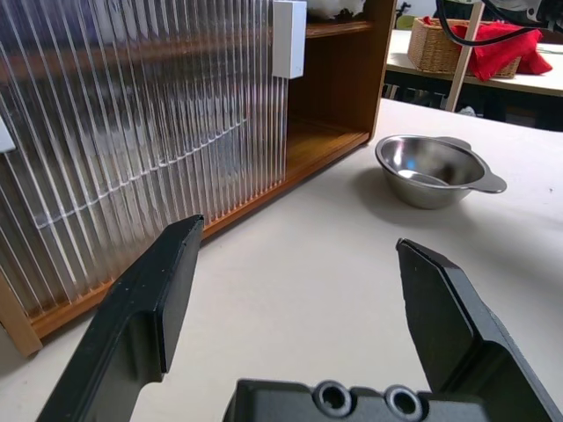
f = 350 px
narrower than 50 mm, the bowl? -> no
The bowl is how far from the camera? -> 419 mm
